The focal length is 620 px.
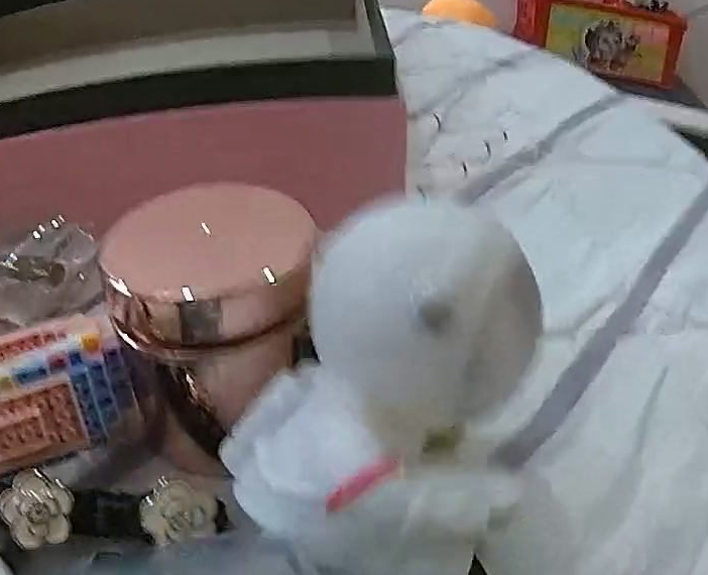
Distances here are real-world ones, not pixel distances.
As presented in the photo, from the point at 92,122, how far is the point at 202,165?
1.47 inches

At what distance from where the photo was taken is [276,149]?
18.6 cm

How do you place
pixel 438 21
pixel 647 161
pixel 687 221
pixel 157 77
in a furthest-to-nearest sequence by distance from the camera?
pixel 438 21 → pixel 647 161 → pixel 687 221 → pixel 157 77

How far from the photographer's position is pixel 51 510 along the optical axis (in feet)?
0.36

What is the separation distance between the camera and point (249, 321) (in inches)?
4.50

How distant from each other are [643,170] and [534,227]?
78 mm

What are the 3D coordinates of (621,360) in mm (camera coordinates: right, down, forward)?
(74, 17, 160)

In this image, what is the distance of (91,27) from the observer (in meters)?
0.36

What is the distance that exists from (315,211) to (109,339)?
0.09 meters

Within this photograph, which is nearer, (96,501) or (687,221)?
(96,501)

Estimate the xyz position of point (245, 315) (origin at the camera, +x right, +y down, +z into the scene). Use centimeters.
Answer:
(-2.0, 0.5, 11.4)

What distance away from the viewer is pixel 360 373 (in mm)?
99

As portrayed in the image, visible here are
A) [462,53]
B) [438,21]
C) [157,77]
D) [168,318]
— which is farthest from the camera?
[438,21]

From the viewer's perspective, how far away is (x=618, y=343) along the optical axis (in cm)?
16.4

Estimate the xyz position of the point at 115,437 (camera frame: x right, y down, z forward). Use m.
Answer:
(-0.054, 0.033, 0.130)

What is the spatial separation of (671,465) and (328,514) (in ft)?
0.31

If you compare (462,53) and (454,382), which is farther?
(462,53)

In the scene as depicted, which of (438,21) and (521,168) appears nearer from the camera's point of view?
(521,168)

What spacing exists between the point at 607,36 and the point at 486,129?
3.470 ft

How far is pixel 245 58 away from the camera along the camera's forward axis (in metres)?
0.33

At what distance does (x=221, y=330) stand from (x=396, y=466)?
0.139ft

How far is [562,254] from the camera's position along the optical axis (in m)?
0.20

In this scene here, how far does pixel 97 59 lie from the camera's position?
1.153ft
